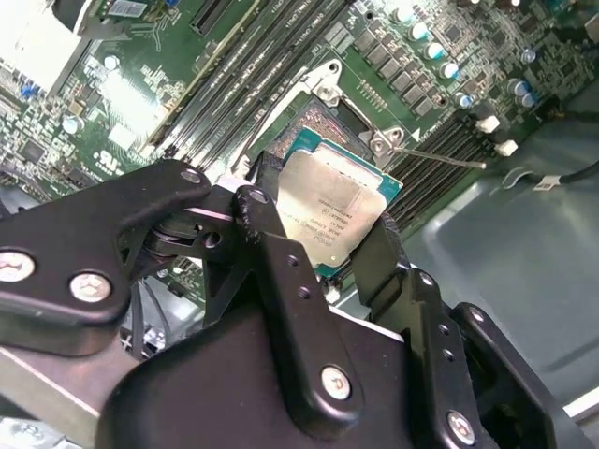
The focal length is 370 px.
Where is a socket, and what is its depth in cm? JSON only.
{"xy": [322, 116], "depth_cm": 22.3}
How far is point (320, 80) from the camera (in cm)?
21.4
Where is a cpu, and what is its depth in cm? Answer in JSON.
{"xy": [336, 210], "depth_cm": 14.7}
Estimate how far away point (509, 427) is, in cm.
9.3
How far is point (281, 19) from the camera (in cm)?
20.0
